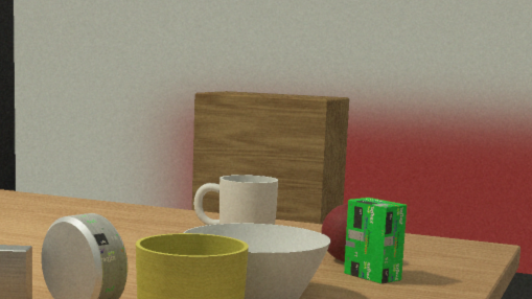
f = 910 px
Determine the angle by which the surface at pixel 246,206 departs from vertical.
1°
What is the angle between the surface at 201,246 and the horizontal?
88°
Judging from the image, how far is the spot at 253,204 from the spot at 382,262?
21.2 cm
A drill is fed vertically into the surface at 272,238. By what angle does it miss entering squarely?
68°
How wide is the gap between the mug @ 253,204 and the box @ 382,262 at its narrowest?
15.3 cm
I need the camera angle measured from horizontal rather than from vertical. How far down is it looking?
6°
